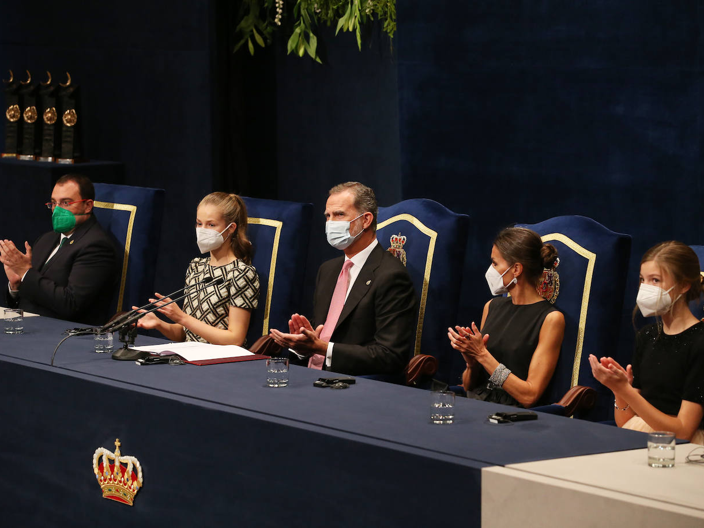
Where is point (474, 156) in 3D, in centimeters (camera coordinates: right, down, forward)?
(47, -41, 826)

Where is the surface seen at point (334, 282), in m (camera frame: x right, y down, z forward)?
(-0.06, 0.06, 7.15)

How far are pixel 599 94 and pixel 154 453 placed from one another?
285 centimetres

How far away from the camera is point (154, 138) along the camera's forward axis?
12149mm

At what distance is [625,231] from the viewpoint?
7422 mm

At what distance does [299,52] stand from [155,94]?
837mm

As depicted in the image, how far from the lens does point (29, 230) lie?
11.1 m

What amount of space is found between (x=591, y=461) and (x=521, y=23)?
3.99 metres

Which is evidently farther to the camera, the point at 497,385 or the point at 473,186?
the point at 473,186

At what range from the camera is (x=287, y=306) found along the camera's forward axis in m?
7.75

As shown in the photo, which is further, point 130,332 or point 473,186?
point 473,186

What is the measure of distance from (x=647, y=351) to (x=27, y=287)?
3430 mm

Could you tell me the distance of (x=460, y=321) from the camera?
8461mm

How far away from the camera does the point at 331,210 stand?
275 inches

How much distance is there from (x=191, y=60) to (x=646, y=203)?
5.03 metres

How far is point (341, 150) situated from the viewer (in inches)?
481

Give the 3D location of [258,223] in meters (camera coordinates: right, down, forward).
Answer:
(-0.34, -0.15, 7.91)

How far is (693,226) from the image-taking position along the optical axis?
23.0ft

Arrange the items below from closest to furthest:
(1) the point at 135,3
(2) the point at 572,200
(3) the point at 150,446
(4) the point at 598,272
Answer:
(3) the point at 150,446 → (4) the point at 598,272 → (2) the point at 572,200 → (1) the point at 135,3

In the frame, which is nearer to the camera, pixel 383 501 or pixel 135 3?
pixel 383 501

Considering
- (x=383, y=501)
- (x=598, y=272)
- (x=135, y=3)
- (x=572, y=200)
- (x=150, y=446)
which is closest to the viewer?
(x=383, y=501)

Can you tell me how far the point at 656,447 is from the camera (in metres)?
4.08

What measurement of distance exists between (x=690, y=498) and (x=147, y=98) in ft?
28.6
